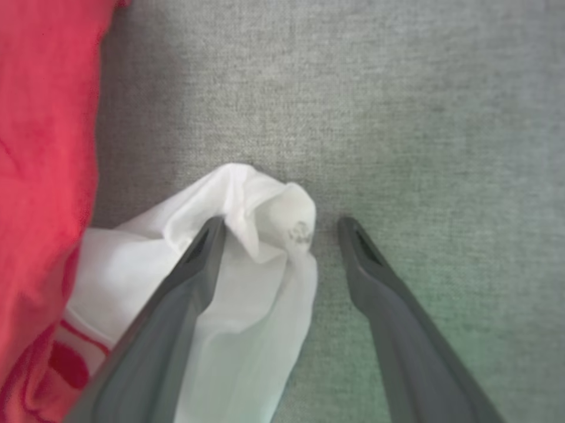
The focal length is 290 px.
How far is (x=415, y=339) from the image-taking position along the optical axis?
0.07 metres

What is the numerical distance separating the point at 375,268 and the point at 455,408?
0.04m

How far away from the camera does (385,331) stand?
7.1 cm

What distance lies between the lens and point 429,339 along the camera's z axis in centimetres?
6.5

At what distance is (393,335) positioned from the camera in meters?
0.07

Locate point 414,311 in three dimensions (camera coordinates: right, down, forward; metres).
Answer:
(0.033, 0.025, 0.072)

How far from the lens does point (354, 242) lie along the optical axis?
0.301ft

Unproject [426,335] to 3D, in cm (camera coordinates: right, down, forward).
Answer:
(3.3, 2.9, 6.6)

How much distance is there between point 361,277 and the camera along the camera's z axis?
0.275ft

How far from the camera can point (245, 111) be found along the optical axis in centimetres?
11.4

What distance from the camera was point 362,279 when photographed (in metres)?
0.08
